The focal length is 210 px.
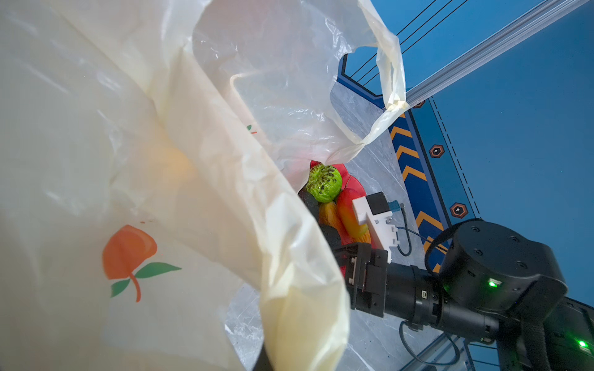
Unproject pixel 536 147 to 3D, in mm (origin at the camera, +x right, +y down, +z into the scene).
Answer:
(645, -84, 542)

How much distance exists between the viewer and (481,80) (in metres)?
0.645

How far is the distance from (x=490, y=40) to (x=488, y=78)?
97 mm

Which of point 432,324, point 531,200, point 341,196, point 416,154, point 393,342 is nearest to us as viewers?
point 432,324

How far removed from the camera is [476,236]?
18.8 centimetres

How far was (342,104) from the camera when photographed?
0.633m

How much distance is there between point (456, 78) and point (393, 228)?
696 mm

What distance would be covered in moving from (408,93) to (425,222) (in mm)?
450

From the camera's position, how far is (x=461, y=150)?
667mm

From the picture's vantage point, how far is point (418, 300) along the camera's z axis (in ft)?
0.717

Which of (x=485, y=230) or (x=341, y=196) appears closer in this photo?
(x=485, y=230)

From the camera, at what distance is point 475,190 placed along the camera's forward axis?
24.75 inches

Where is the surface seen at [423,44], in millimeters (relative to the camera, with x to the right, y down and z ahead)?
(393, -378, 610)

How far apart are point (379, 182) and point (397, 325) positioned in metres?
0.337

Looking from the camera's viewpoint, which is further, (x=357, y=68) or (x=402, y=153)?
(x=402, y=153)

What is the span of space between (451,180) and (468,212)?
4.12 inches

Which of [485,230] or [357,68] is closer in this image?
[485,230]

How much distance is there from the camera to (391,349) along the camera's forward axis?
0.425m

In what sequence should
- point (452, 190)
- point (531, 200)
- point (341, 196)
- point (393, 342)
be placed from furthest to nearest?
point (452, 190)
point (531, 200)
point (393, 342)
point (341, 196)

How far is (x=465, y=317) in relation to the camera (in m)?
0.201

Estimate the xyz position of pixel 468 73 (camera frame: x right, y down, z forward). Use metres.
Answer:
(0.580, -0.330, 0.672)

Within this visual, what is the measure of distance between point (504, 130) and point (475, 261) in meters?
0.657

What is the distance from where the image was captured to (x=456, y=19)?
1.807 ft
